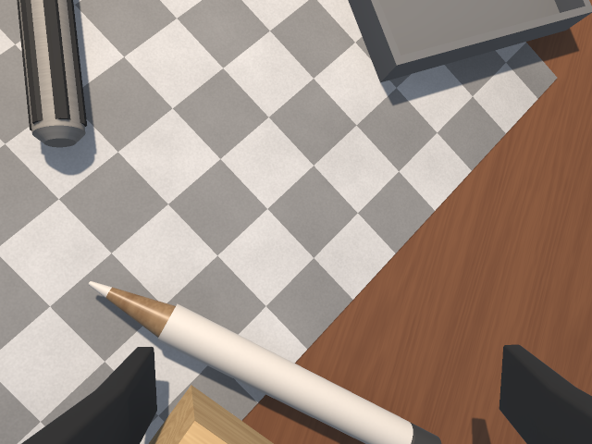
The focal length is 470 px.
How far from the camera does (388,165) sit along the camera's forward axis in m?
0.183

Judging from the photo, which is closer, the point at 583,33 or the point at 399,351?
the point at 399,351

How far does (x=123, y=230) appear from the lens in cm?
15.7

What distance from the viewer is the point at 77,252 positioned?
152 mm

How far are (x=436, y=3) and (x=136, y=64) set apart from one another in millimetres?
123

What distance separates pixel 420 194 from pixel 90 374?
133mm

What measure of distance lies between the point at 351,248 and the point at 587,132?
4.90 inches

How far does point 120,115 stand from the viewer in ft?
0.532

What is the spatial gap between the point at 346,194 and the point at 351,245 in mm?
19

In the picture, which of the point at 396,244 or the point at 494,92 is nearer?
the point at 396,244

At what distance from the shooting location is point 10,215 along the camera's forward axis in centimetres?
15.0

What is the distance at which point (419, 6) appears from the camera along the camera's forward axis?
0.194 metres

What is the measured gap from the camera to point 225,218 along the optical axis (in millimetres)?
165

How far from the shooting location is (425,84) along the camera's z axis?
0.631 feet

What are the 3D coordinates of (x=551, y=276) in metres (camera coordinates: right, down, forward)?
(0.105, 0.022, 0.194)

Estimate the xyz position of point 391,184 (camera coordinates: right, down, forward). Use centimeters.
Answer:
(3.7, -1.4, 18.2)
